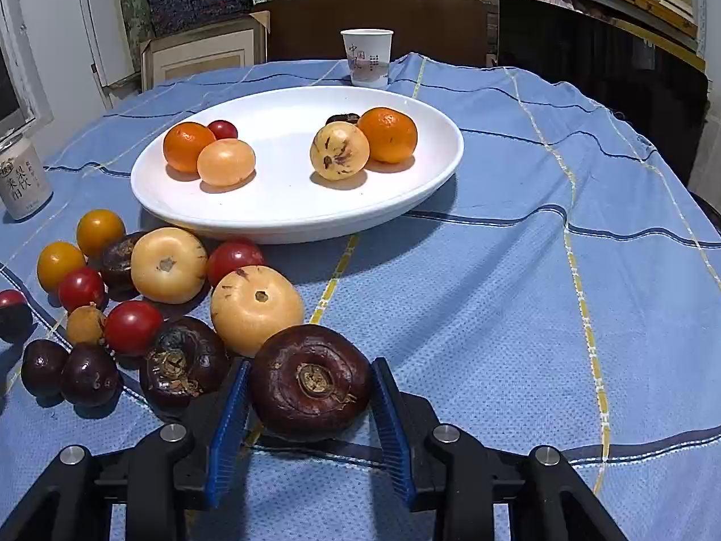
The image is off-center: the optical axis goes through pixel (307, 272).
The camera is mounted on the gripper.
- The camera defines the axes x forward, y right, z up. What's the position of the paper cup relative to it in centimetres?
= [38.8, 7.4, 30.9]
